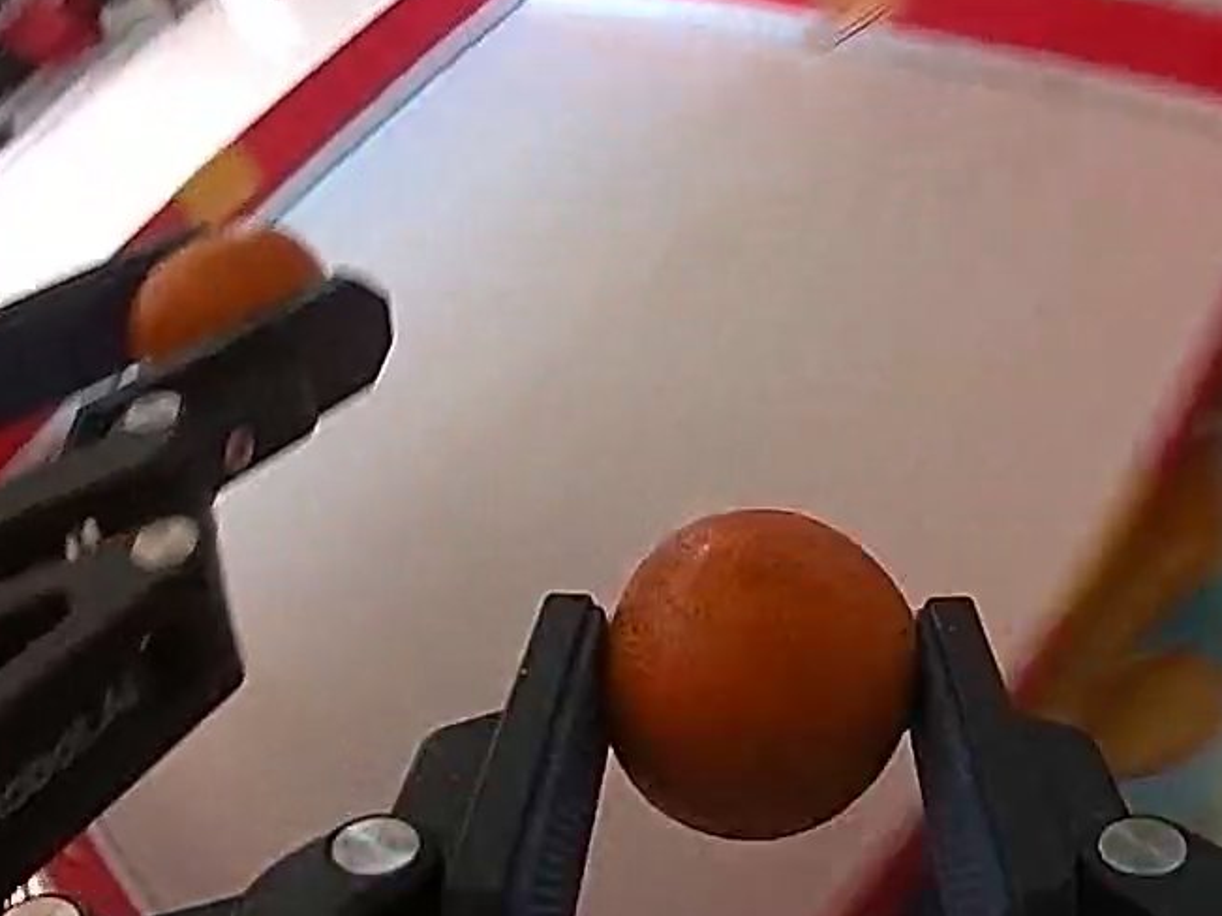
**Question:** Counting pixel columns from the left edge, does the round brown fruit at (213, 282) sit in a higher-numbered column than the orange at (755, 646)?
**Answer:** no

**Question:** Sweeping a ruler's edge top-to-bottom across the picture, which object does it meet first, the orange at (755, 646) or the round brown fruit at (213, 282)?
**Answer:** the round brown fruit

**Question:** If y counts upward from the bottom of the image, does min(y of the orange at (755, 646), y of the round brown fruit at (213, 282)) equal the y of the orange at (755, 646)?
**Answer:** yes

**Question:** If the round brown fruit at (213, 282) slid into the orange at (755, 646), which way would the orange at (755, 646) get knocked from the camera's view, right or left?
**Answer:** right

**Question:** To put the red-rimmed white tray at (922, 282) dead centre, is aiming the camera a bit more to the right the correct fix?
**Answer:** yes

